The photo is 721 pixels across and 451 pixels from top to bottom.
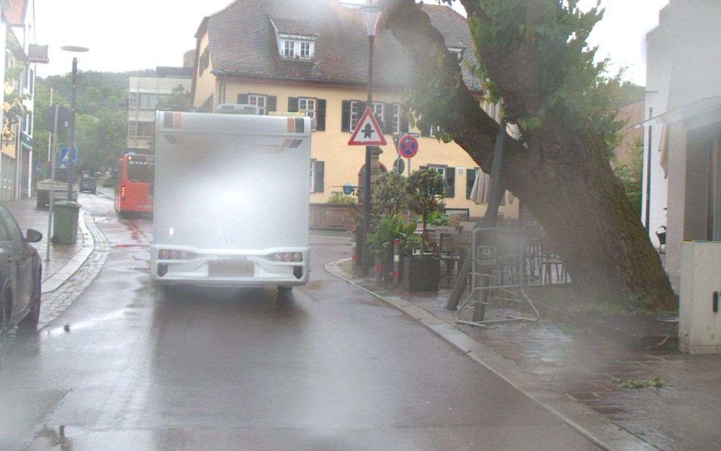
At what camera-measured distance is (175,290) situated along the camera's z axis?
1245 cm

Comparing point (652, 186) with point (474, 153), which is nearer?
point (474, 153)

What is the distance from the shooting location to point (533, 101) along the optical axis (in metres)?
10.9

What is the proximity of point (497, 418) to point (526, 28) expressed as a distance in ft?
16.2

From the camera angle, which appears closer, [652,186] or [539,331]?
[539,331]

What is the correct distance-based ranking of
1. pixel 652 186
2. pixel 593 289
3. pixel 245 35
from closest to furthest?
pixel 593 289, pixel 652 186, pixel 245 35

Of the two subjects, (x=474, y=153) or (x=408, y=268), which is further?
(x=408, y=268)

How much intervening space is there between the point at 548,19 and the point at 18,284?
20.0 feet

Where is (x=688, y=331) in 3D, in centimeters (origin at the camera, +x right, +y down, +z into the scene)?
(349, 107, 999)

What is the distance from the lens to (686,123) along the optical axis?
60.5ft

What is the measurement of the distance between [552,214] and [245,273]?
4178 mm

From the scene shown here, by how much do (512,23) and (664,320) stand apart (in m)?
3.66

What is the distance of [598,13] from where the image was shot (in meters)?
10.3

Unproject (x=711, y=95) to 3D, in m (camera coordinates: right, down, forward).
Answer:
(6.43, -2.27, 17.13)

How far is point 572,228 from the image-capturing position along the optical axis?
38.7ft

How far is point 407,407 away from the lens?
7.09 metres

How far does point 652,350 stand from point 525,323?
202 cm

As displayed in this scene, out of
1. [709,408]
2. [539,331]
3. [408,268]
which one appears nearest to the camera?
[709,408]

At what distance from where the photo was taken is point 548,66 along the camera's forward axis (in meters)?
10.7

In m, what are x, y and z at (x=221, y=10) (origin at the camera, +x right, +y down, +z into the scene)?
(-7.61, -11.22, 50.10)

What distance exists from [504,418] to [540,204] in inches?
220

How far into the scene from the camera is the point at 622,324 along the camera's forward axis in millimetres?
10541

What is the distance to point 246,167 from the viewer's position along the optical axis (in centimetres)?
1265
